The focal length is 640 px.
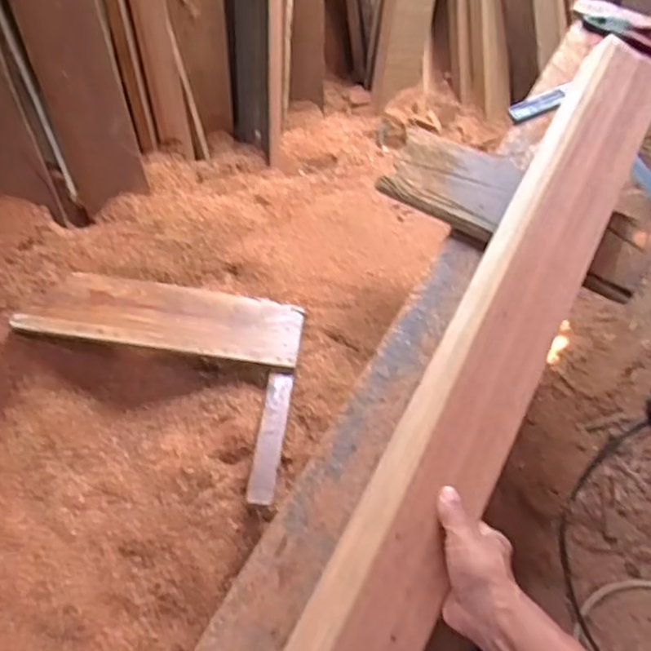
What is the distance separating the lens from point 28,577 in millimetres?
791

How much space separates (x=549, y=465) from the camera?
4.473 ft

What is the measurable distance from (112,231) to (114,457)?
361mm

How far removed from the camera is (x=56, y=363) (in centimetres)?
90.4

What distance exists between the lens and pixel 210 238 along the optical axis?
1.075 metres

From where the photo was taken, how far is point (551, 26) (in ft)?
4.760

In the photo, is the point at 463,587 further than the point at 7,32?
No

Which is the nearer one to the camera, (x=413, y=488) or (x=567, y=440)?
(x=413, y=488)

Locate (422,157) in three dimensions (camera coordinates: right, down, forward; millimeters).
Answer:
(145, -250, 948)

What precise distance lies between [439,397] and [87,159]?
0.672m

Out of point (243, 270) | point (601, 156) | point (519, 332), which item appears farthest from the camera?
point (243, 270)

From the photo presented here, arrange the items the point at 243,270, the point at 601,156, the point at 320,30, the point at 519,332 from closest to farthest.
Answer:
1. the point at 519,332
2. the point at 601,156
3. the point at 243,270
4. the point at 320,30

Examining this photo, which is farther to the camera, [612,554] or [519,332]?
[612,554]

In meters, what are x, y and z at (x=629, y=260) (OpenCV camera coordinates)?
(0.410, -0.088, 0.859)

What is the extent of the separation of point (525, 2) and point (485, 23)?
0.342 feet

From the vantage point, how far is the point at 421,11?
1365 mm

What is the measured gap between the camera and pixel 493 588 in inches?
21.57

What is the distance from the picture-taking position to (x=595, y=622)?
1.229 m

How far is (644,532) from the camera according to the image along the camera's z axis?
1.275 m

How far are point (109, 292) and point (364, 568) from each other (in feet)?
1.816

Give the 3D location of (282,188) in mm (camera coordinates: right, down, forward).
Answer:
(-83, -264, 1228)

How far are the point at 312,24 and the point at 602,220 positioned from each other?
717mm

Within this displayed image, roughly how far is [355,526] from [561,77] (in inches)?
31.86
